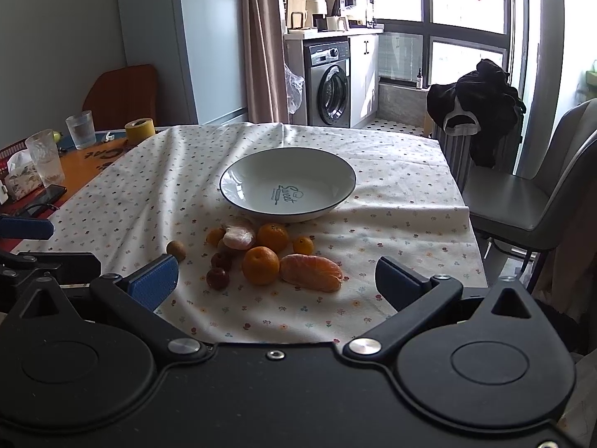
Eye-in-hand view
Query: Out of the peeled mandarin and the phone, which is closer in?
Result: the peeled mandarin
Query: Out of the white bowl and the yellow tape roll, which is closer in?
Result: the white bowl
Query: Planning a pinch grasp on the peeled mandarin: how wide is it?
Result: around 1.5 inches
